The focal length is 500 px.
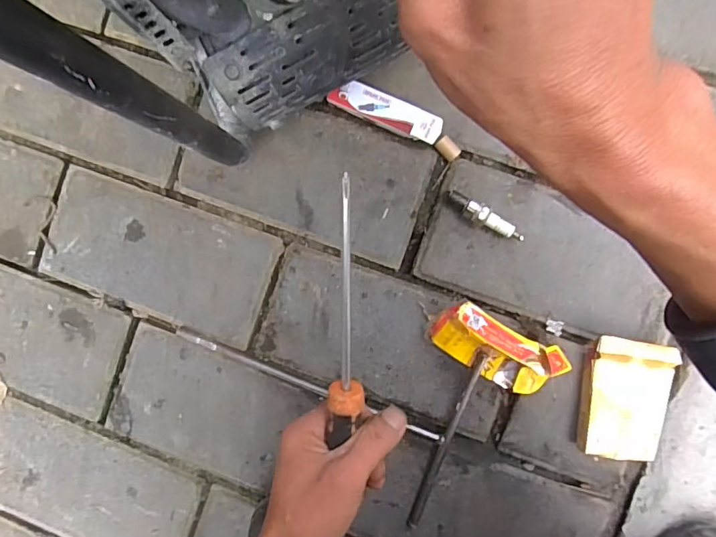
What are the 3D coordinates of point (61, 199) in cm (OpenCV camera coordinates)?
(-30.6, -7.1, 51.4)

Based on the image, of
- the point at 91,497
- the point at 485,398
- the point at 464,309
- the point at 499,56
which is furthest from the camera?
the point at 91,497

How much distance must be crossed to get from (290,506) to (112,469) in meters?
0.286

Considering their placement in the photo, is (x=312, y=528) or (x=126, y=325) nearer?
(x=312, y=528)

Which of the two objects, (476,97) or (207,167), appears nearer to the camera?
(476,97)

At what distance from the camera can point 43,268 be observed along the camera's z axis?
51.9 centimetres

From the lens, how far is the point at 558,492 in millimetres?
460

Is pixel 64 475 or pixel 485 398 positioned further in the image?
pixel 64 475

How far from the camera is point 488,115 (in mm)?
167

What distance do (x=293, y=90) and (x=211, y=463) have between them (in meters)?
0.365

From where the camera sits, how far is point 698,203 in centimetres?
16.0

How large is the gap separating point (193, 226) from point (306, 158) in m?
0.133

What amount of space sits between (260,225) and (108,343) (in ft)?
0.656

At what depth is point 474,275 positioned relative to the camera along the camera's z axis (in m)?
0.462

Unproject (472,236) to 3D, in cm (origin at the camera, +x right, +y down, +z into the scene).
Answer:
(10.6, -3.0, 46.1)

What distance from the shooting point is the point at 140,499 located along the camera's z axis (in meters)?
0.509

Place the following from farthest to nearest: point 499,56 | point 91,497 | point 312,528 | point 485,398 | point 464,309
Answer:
point 91,497
point 485,398
point 464,309
point 312,528
point 499,56

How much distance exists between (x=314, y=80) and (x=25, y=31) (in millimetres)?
214

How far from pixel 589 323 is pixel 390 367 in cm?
18.7

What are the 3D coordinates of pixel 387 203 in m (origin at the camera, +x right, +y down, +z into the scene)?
(0.028, -0.061, 0.468)

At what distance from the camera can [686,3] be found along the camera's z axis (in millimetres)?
442

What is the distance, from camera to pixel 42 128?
0.515 metres

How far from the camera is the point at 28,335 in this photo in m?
0.519
